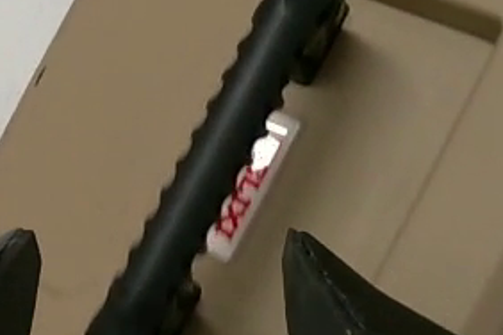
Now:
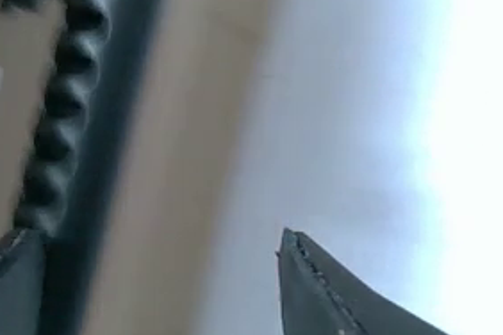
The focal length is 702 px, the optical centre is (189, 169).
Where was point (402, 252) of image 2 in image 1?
out of view
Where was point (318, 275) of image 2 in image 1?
on the gripper
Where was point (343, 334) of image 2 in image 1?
on the gripper
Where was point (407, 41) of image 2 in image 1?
out of view
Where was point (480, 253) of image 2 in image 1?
out of view
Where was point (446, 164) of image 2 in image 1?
out of view
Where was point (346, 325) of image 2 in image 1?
on the gripper
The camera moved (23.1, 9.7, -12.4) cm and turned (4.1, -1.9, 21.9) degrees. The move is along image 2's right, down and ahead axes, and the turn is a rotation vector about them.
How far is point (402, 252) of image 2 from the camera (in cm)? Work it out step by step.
Match in image 1: out of view, so can't triangulate
Depth by eye ≈ 41.8 cm
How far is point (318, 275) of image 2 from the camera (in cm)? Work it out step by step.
Match in image 1: it moves with the camera, so can't triangulate
Depth by eye ≈ 11.6 cm
